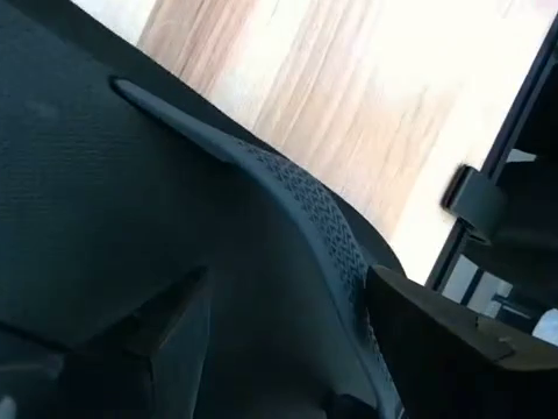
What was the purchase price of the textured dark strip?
The photo cannot show that.
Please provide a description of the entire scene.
A dark, curved strip with a textured pattern lies along a smooth black surface that has a rounded edge. Dark gripper fingers reach in from the bottom of the view. Beyond the black surface is a light wood-grain surface, with a dark frame and other dark items at the right.
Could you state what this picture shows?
The picture shows a close view of a curved, textured dark strip on a black surface, with dark gripper fingers nearby and a pale wood-grain surface beyond.
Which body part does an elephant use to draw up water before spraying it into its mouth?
An elephant uses its trunk.
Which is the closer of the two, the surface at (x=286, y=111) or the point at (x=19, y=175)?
point at (x=19, y=175)
